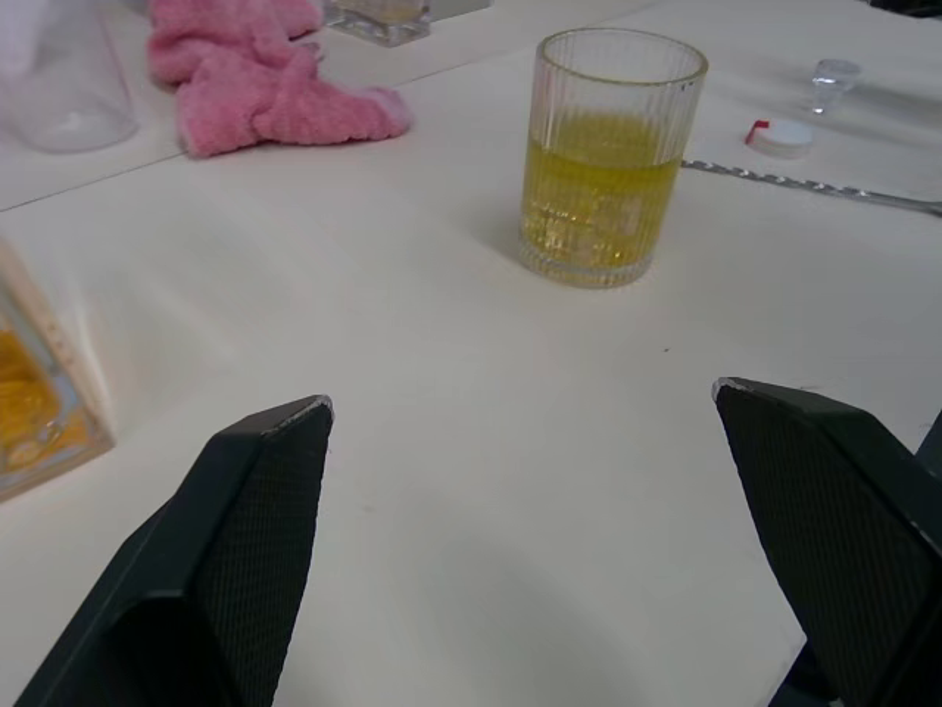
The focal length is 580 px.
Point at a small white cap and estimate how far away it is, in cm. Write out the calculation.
Pixel: (786, 139)
Edge pixels: (749, 134), (811, 143)
Span in pixels = √((811 − 749)² + (143 − 134)²) = 63 px
Real span ≈ 3.9 cm
Depth = focal length × real span ÷ span in pixels = 580 × 3.9 ÷ 63 = 35.9 cm
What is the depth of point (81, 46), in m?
0.336
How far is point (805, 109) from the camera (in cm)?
42.7
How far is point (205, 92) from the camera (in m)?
0.362
